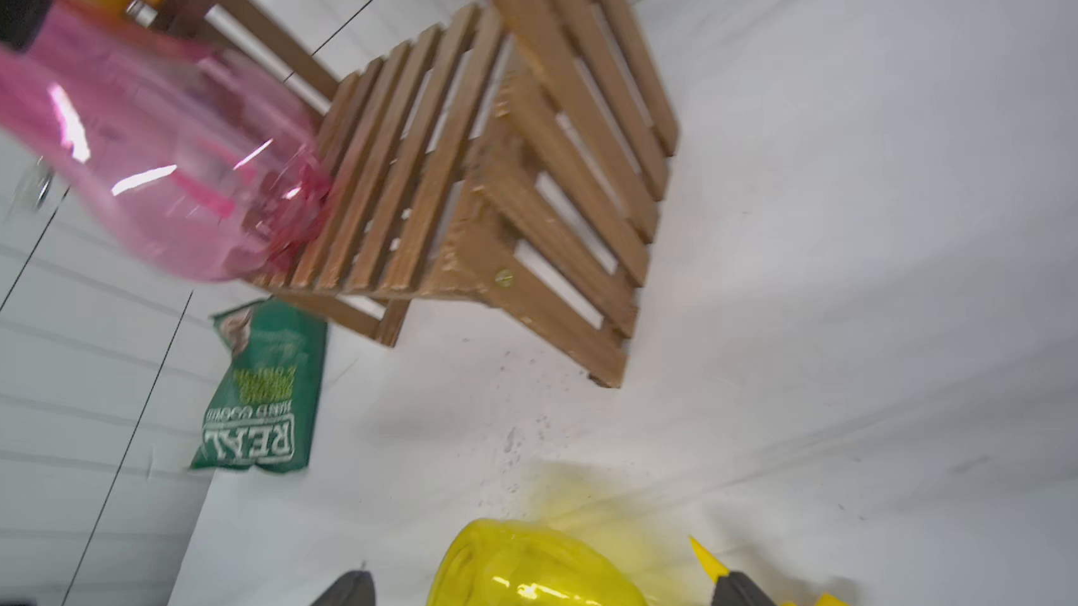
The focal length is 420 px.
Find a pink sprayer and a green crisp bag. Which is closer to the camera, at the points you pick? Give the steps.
Pink sprayer: pixel (176, 135), depth ~ 24.7 cm
Green crisp bag: pixel (260, 417), depth ~ 53.5 cm
Compare the depths: 24.7 < 53.5
Answer: pink sprayer
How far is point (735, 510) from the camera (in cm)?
23.6
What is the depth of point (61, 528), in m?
0.556
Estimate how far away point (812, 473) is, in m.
0.221
